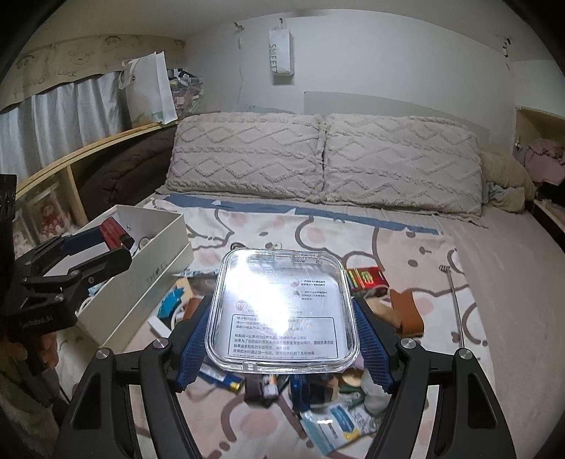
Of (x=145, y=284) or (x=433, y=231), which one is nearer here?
(x=145, y=284)

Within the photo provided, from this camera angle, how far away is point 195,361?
75 millimetres

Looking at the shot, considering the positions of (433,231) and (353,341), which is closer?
(353,341)

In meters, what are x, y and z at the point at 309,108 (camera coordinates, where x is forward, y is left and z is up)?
(1.042, -0.141, 0.748)

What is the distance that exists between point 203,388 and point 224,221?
0.431 meters

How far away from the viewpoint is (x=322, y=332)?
9.8 cm

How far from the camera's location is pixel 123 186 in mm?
617

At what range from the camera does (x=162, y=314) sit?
0.305 metres

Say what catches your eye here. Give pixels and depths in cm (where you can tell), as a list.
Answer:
- red cylinder (111, 230): 14.5 cm
- clear plastic case (282, 310)
- white box (141, 279): 31.0 cm
- wooden shelf (88, 148)
- telescopic back scratcher (456, 303): 30.5 cm

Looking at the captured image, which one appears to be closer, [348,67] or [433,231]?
[433,231]

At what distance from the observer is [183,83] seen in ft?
2.556

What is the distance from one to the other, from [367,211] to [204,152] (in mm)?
648

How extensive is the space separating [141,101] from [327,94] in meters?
0.951

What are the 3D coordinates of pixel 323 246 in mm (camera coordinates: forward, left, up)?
(479, -86, -8)

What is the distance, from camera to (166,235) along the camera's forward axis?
0.367 meters

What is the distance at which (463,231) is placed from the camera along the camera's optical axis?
53.0cm

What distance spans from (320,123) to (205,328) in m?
0.866

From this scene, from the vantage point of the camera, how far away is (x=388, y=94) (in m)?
0.859
